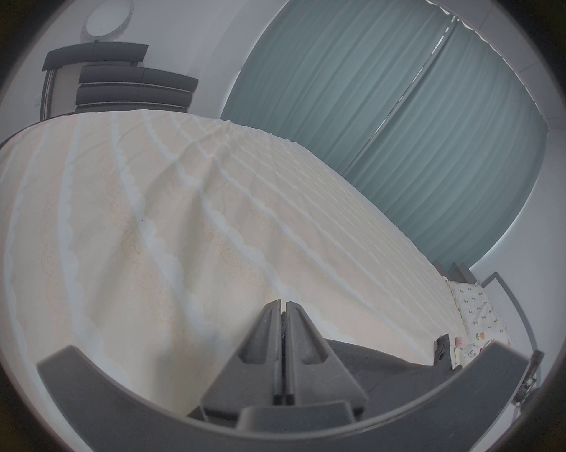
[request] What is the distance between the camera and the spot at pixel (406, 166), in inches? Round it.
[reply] 41
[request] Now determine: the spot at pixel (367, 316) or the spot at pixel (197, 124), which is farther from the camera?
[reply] spot at pixel (197, 124)
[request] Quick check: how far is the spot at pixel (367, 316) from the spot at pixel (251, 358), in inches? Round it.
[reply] 8
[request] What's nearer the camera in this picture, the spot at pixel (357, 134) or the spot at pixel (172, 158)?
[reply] spot at pixel (172, 158)
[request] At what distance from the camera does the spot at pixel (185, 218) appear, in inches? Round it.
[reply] 5
